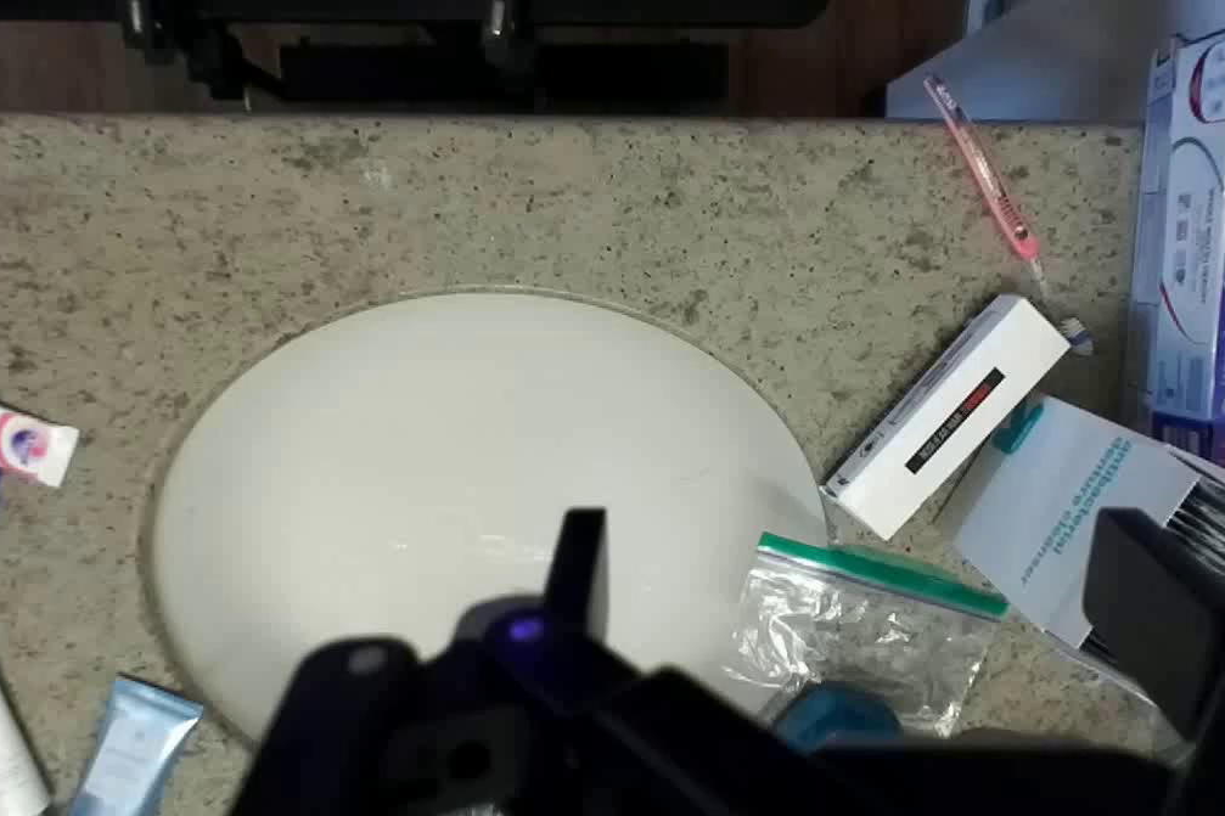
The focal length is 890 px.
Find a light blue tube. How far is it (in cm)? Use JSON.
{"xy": [129, 774], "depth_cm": 53.8}
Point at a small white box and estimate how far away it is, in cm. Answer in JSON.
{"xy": [945, 420], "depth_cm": 51.9}
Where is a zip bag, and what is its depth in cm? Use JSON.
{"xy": [854, 620], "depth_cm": 58.2}
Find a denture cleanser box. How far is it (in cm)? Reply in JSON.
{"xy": [1067, 499], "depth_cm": 46.1}
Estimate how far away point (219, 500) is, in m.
0.539
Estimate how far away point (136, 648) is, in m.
0.545
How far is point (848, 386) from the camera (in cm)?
55.2
